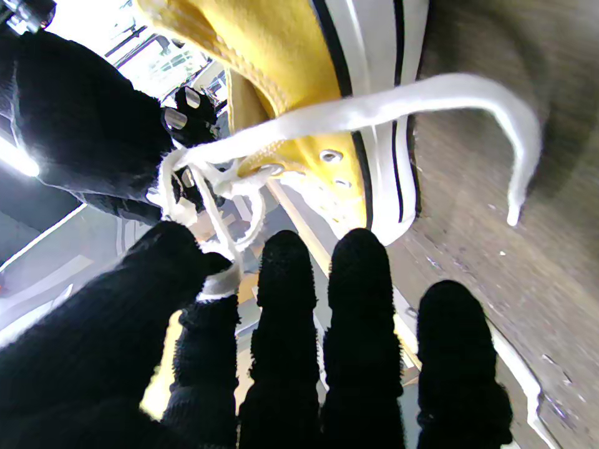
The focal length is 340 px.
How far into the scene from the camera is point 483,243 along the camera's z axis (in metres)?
0.164

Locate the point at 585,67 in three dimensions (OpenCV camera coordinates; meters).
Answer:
(0.058, -0.032, 0.073)

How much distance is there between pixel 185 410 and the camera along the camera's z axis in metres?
0.098

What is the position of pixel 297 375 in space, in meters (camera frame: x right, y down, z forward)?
(-0.001, 0.045, 0.099)

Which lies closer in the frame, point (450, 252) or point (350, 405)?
point (350, 405)

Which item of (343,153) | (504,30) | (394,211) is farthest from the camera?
(394,211)

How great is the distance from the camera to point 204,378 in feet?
0.348

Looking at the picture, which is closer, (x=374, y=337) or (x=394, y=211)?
(x=374, y=337)

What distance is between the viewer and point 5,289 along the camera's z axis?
3.077 ft

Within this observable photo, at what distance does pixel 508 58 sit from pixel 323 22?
0.048 metres

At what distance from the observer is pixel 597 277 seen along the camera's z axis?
0.343ft

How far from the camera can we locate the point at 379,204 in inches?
7.21

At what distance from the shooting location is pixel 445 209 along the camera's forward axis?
0.601 feet

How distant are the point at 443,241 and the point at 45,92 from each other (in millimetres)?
241

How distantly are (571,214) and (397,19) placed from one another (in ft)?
0.243

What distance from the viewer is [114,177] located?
19.7cm

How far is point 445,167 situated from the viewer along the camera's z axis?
6.11 inches

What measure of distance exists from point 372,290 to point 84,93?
0.192m

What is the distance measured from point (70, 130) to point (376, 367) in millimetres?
195

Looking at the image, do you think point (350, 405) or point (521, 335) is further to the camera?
point (521, 335)

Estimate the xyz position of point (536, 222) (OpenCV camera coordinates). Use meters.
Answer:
(0.080, 0.000, 0.118)

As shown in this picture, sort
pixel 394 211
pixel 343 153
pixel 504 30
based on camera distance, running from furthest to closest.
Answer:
pixel 394 211, pixel 343 153, pixel 504 30

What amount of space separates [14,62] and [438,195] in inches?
9.13
